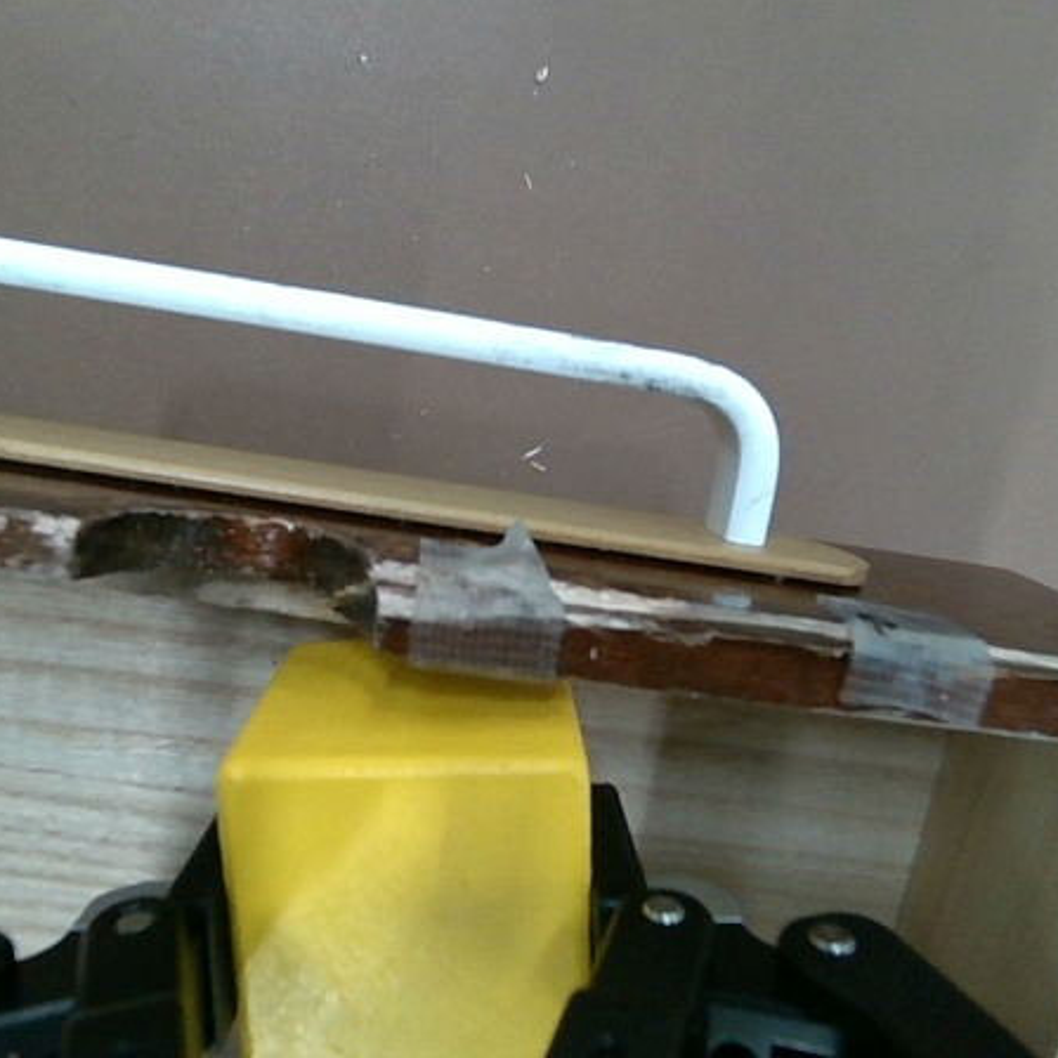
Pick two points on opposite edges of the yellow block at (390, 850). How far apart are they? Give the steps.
Physical size ≈ 5.0 cm
Edge pixels: (225, 850), (589, 850)
Size in pixels = 589 - 225 = 364 px
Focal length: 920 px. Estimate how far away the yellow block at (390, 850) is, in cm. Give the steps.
Depth = focal length · physical size / size in pixels = 920 · 5.0 / 364 = 12.6 cm
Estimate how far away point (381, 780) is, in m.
0.124
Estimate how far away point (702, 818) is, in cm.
20.4
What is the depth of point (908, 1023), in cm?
9.1
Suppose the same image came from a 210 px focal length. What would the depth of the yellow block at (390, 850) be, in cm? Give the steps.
Depth = focal length · physical size / size in pixels = 210 · 5.0 / 364 = 2.9 cm
